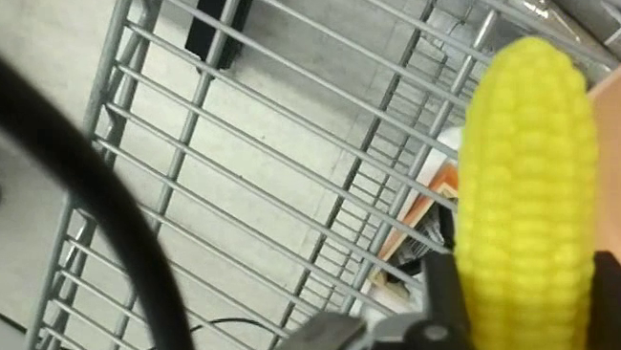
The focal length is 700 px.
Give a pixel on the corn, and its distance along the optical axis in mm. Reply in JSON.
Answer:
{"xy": [526, 171], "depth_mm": 142}

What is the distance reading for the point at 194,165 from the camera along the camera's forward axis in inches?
48.42

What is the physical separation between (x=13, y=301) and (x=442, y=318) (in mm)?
1524

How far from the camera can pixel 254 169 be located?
117.9 centimetres

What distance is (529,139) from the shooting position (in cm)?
14.1

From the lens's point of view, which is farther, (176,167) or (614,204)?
(176,167)

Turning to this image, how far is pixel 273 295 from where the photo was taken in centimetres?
123.0

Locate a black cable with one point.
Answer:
(148, 271)

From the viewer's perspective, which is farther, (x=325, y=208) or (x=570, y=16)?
(x=325, y=208)

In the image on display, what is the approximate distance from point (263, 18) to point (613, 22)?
0.546 meters

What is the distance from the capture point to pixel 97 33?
122.5cm

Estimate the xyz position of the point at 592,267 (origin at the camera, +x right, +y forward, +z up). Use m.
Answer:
(0.064, 0.151, -0.021)

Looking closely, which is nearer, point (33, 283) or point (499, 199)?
point (499, 199)

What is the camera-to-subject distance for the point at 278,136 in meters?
1.149

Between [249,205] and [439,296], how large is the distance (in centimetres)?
107.2

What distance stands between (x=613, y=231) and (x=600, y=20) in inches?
22.38

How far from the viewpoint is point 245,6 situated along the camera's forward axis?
1.066 metres

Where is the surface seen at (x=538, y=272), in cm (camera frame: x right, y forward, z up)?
(4.8, 14.2, -2.0)

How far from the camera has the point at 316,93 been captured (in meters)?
1.104
